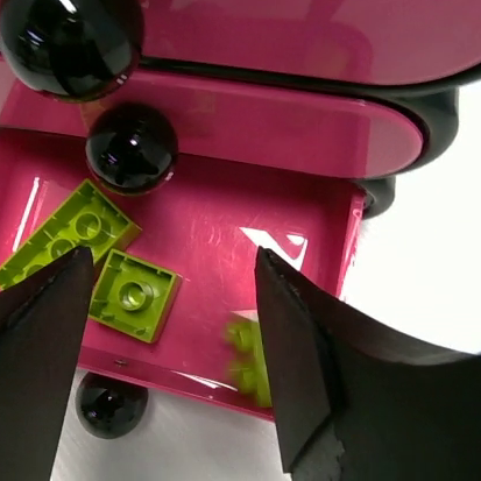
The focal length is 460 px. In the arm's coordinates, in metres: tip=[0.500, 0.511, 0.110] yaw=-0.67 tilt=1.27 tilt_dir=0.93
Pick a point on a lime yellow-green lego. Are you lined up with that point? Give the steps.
Lime yellow-green lego: pixel (134, 291)
Going straight down, the gripper lands at: (192, 300)
Error right in the picture ≈ -0.024 m
Error up in the picture ≈ 0.001 m
Picture right, in the arm's axes = (cos(yaw), sin(yaw)) = (cos(-0.67), sin(-0.67)) = (0.784, -0.621)
Picture up, in the arm's axes = (-sin(yaw), cos(yaw)) = (0.621, 0.784)
Move = error right × picture right + error up × picture up = -0.024 × (0.784, -0.621) + 0.001 × (0.621, 0.784) = (-0.018, 0.016) m
Target = tip + move = (0.500, 0.511) + (-0.018, 0.016) = (0.482, 0.527) m
Distance to move = √((-0.018)² + 0.016²) = 0.024 m
Lined up (within 0.02 m)? 0.024 ≥ 0.02, so no
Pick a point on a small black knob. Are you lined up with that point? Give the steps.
Small black knob: pixel (111, 405)
Going straight down, the gripper lands at: (192, 300)
Error right in the picture ≈ -0.031 m
Error up in the picture ≈ -0.046 m
Picture right, in the arm's axes = (cos(yaw), sin(yaw)) = (cos(-0.67), sin(-0.67)) = (0.784, -0.621)
Picture up, in the arm's axes = (-sin(yaw), cos(yaw)) = (0.621, 0.784)
Move = error right × picture right + error up × picture up = -0.031 × (0.784, -0.621) + (-0.046) × (0.621, 0.784) = (-0.053, -0.017) m
Target = tip + move = (0.500, 0.511) + (-0.053, -0.017) = (0.447, 0.494) m
Distance to move = √((-0.053)² + (-0.017)²) = 0.056 m
Lined up (within 0.02 m)? 0.056 ≥ 0.02, so no
